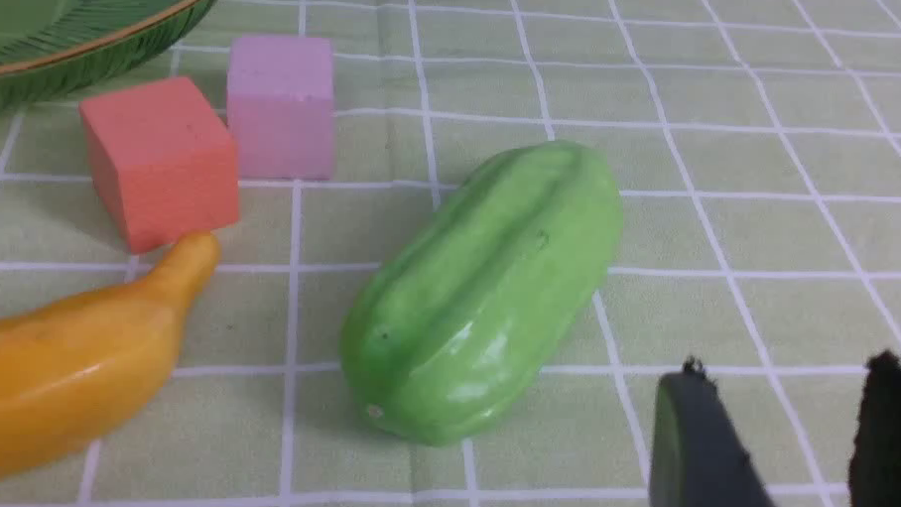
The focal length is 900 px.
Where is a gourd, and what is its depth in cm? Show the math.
Pixel: (482, 295)
Edge pixels: (421, 231), (555, 350)
Size in pixels = sqrt((555 - 421)^2 + (350 - 231)^2) = 179 px
Real size ≈ 4.8 cm
Distance = focal length * real size / size in pixels = 900 * 4.8 / 179 = 24.1 cm
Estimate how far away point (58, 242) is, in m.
0.284
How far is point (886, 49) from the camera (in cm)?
42.5
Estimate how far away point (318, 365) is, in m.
0.260
